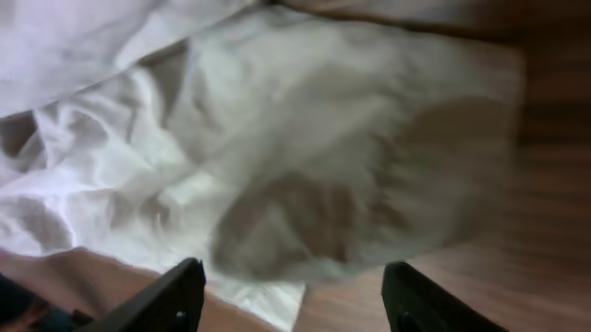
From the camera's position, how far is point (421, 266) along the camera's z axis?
0.452 ft

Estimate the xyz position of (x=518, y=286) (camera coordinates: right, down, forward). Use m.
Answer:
(0.092, 0.049, 0.120)

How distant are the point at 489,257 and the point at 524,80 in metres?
0.072

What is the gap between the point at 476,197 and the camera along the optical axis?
0.108 m

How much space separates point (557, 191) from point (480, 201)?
0.022m

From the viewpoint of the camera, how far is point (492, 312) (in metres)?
0.134

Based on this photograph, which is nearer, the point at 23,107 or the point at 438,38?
the point at 438,38

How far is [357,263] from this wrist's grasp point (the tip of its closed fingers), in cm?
6.8

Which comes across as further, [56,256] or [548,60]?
[56,256]

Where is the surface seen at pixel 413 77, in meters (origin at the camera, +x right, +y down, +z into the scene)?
(0.039, -0.028, 0.095)

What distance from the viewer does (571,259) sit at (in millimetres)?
105

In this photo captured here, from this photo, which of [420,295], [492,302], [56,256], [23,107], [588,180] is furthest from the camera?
[56,256]

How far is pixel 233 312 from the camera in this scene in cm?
25.9

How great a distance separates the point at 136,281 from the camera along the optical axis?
331 mm

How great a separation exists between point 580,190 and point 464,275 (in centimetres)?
5.7

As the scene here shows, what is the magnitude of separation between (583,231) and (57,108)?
27.4cm

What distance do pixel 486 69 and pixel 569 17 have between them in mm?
20

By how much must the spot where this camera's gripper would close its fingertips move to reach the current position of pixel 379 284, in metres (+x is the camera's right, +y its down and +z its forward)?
(0.046, 0.028, 0.062)

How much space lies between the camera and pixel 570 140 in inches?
3.40

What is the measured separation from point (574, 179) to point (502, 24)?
0.053 m

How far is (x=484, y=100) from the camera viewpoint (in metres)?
0.090

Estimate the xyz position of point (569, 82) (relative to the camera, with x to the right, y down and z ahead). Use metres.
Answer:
(0.074, -0.022, 0.079)

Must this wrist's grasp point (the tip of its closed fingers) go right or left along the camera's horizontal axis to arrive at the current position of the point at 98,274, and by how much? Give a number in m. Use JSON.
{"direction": "left", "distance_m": 0.251}

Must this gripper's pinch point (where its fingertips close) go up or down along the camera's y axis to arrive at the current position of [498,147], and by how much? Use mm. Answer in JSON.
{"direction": "up", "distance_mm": 41}

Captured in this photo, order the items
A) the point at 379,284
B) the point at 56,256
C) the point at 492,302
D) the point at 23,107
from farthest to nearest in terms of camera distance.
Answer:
the point at 56,256
the point at 23,107
the point at 379,284
the point at 492,302

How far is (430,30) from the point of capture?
0.293ft

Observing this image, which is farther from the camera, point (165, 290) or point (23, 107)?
point (23, 107)
